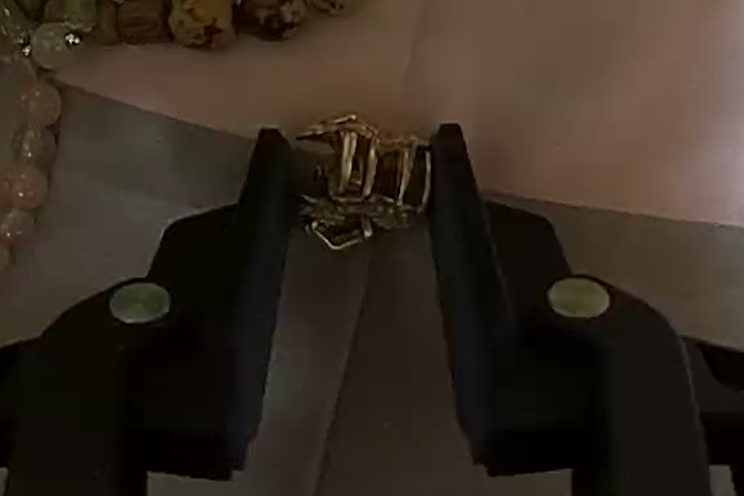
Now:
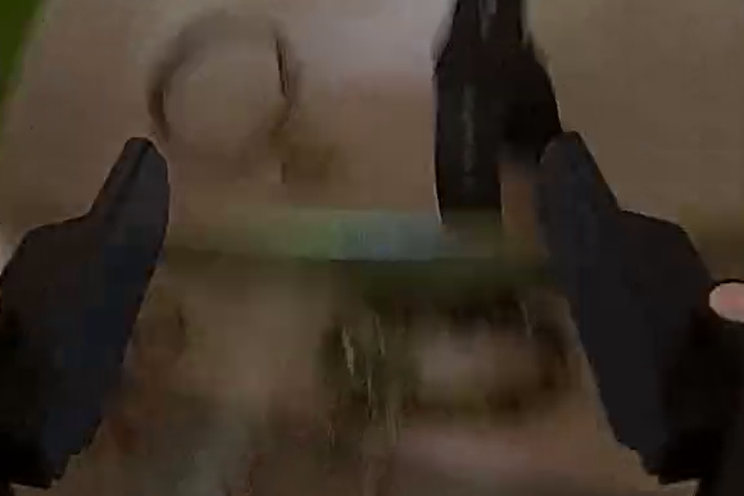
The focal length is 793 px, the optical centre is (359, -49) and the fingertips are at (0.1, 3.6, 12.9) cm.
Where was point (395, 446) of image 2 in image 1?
[72, 62]
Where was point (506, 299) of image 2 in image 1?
out of view
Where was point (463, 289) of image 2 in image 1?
out of view
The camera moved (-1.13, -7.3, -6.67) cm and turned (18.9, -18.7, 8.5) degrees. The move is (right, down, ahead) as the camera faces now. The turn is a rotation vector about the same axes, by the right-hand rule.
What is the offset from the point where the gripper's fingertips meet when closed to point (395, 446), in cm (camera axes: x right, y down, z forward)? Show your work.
Match in image 1: (72, 62)
Lens distortion: too large to triangulate
Depth ~ 19.6 cm
Right of the camera ~ 1.0 cm
Down from the camera ~ 14.3 cm
From the fingertips = (right, down, depth) - fingertips = (1.0, 14.3, 19.6) - (0.1, 3.6, 12.9) = (0.9, 10.7, 6.7) cm
Would the fingertips close on that exact spot? no
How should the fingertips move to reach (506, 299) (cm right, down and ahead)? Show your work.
Match in image 1: out of view, so can't triangulate
Depth ~ 20.3 cm
Right of the camera ~ 4.1 cm
Down from the camera ~ 9.7 cm
From the fingertips = (right, down, depth) - fingertips = (4.1, 9.7, 20.3) - (0.1, 3.6, 12.9) = (4.0, 6.1, 7.4) cm
Would the fingertips close on that exact spot? no
